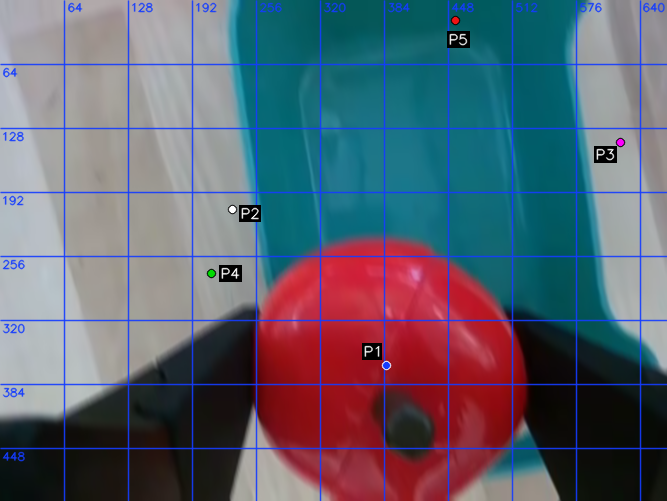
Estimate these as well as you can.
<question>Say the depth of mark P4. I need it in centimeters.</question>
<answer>around 17 centimeters</answer>
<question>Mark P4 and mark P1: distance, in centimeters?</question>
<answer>around 11 centimeters</answer>
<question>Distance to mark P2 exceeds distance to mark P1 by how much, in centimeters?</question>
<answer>around 10 centimeters</answer>
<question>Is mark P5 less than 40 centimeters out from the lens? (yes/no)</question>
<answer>yes</answer>
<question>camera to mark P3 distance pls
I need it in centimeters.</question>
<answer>around 17 centimeters</answer>
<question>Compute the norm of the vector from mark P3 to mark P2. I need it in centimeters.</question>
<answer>around 15 centimeters</answer>
